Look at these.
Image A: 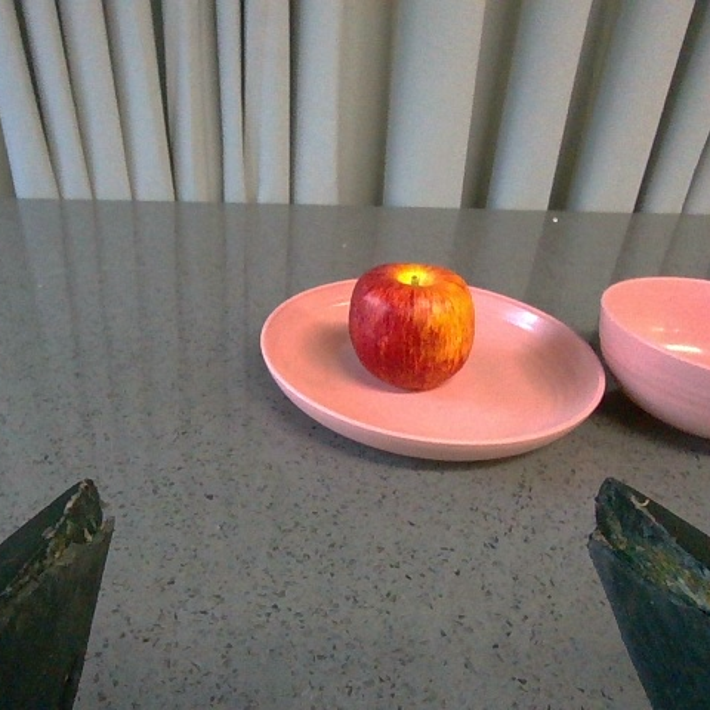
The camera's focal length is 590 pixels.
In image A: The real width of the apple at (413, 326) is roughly 68 millimeters.
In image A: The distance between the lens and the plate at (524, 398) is 335 millimeters.
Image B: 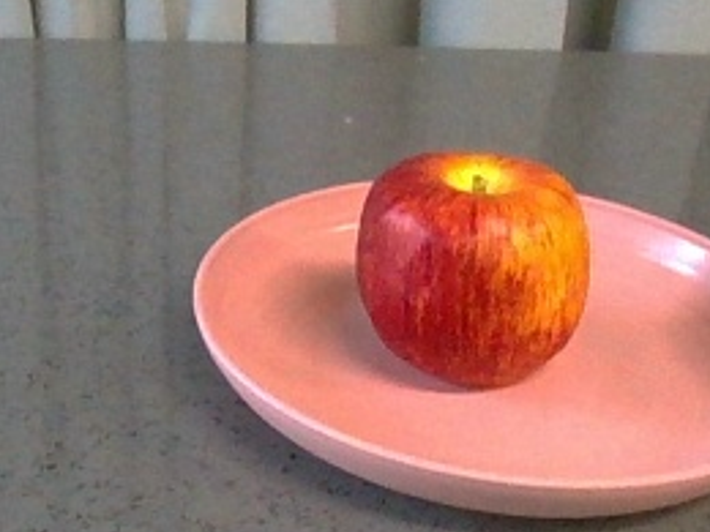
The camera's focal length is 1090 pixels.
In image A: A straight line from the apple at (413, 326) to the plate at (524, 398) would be 83 millimeters long.
